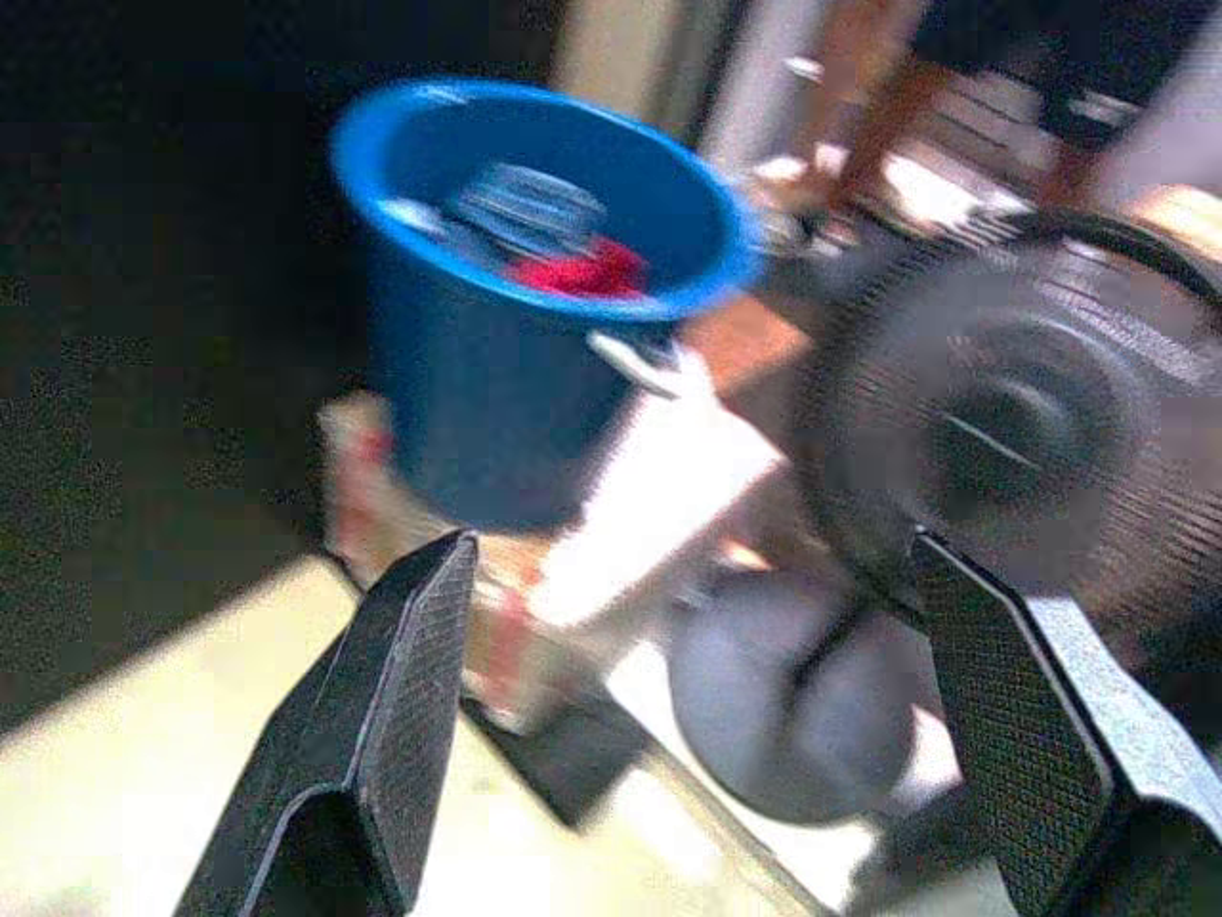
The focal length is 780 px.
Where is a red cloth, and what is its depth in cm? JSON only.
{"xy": [613, 268], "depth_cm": 72.4}
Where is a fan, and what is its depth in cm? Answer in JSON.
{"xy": [1012, 400], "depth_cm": 58.1}
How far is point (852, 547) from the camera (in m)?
0.694
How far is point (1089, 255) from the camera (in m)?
0.537
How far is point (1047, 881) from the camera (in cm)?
7.5
